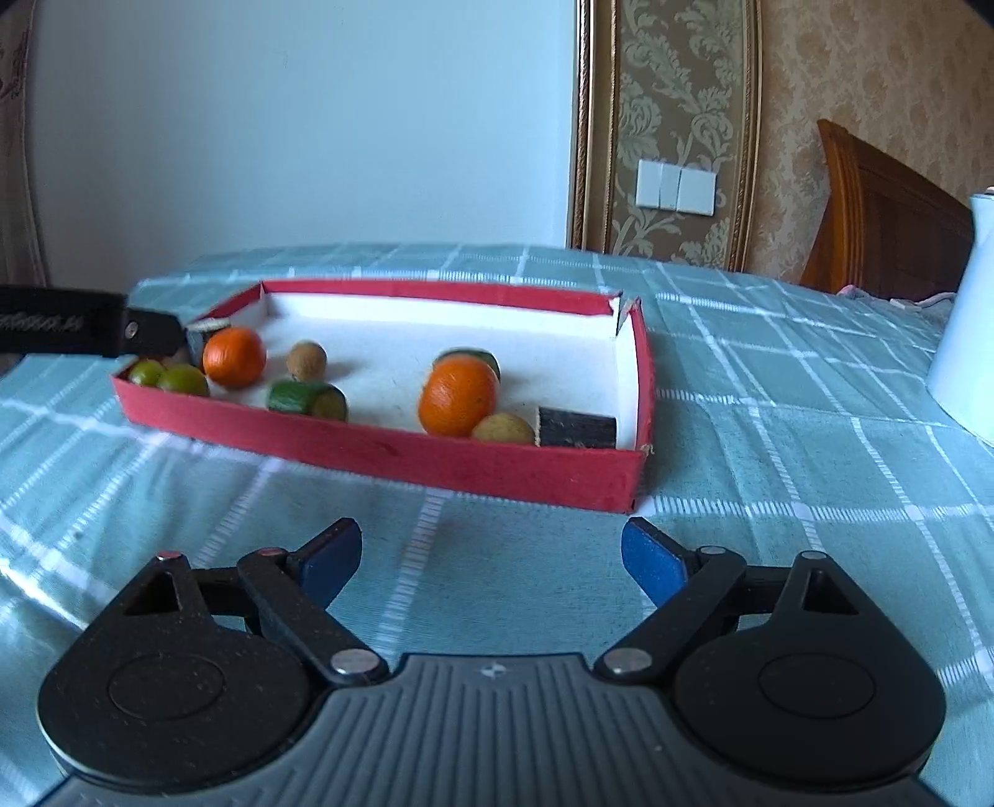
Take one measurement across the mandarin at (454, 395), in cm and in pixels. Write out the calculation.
Actual span ≈ 3.5 cm
Edges: (424, 388), (495, 406)
Span in pixels = √((495 − 424)² + (406 − 388)²) = 73 px
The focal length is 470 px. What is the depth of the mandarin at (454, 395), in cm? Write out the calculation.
Distance from the camera = focal length × actual span / span in pixels = 470 × 3.5 / 73 = 22.5 cm
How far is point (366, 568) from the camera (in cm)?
17.0
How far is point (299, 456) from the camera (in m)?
0.216
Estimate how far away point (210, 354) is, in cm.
25.9
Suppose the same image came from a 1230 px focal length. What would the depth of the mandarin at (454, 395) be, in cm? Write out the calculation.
Distance from the camera = focal length × actual span / span in pixels = 1230 × 3.5 / 73 = 59.0 cm
